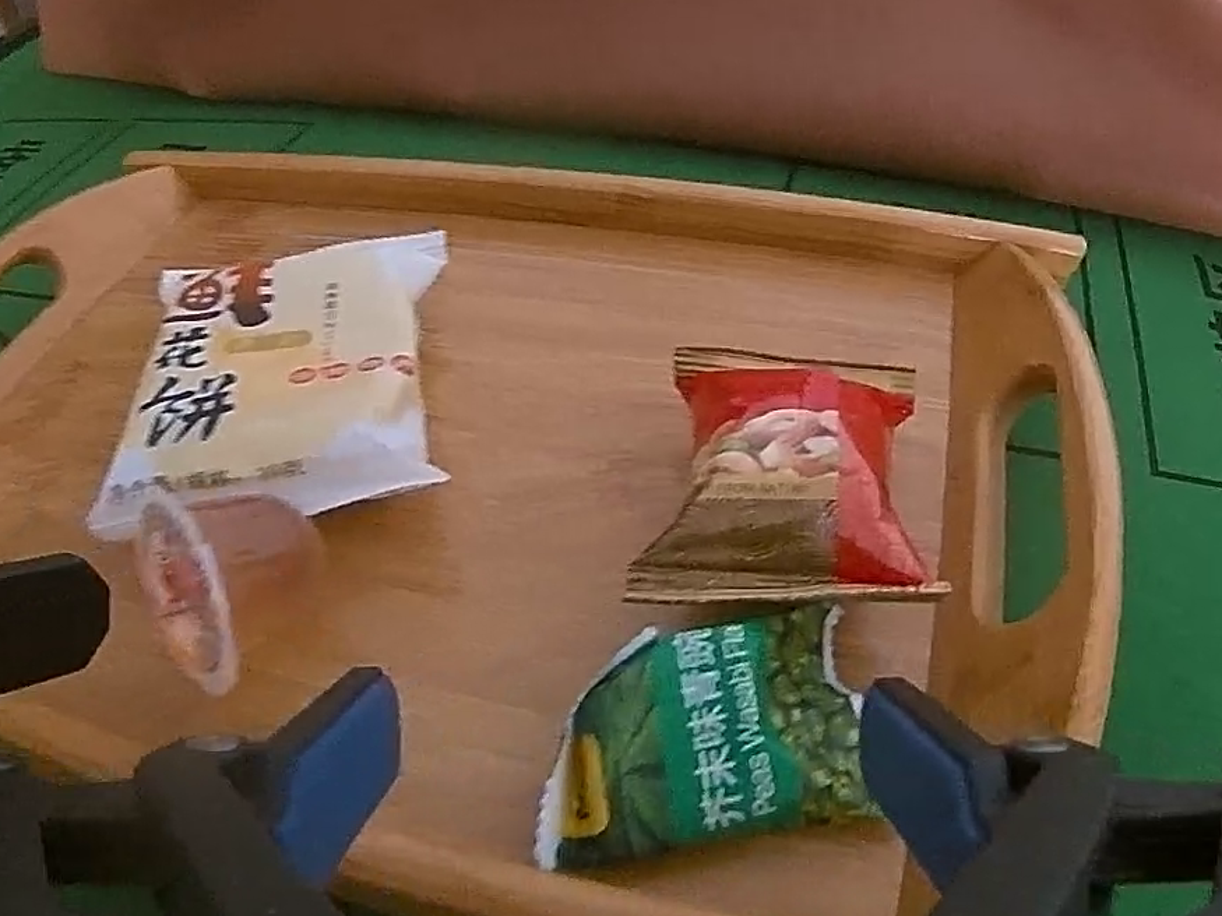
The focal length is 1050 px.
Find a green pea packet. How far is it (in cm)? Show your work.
Location: (726, 750)
Edges: (673, 631), (710, 842)
Size in pixels = √((710 − 673)² + (842 − 631)²) = 214 px
True size ≈ 4.2 cm
Distance = focal length × true size / size in pixels = 1050 × 4.2 / 214 = 20.6 cm
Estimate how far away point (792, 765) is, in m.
0.191
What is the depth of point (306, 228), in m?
0.376
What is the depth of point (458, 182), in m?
0.368
